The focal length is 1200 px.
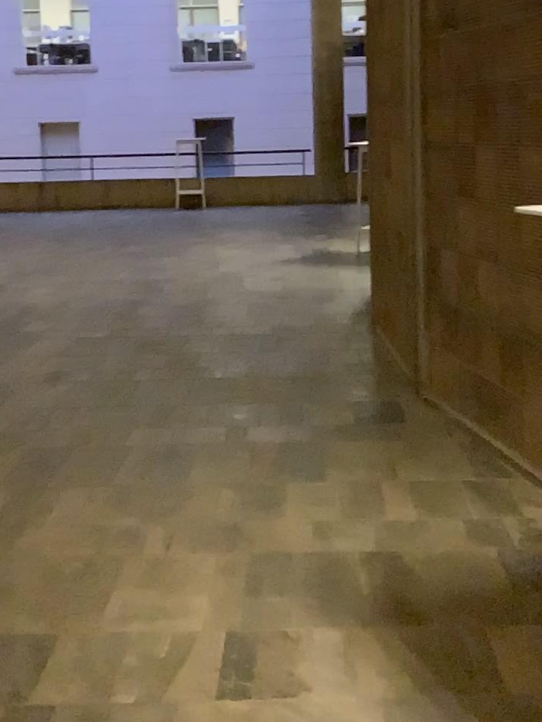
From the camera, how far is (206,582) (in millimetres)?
3795

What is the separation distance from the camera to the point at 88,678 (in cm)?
318

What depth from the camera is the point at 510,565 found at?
3.88 metres

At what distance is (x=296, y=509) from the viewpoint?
4.47 m

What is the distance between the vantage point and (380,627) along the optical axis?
344cm
